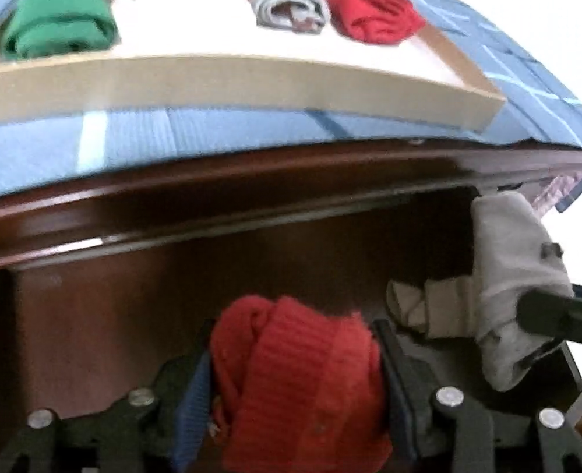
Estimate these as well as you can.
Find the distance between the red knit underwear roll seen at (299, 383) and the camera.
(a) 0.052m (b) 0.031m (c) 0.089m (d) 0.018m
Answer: (c) 0.089m
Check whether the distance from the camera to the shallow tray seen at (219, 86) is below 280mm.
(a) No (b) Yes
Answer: (b) Yes
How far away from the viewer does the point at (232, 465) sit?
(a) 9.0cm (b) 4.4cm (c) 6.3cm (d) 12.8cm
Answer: (a) 9.0cm
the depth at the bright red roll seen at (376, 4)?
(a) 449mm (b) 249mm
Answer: (b) 249mm
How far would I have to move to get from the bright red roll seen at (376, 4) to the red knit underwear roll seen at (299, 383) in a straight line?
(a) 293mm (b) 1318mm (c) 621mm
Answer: (a) 293mm
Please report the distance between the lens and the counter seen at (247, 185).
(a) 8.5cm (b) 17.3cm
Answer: (b) 17.3cm
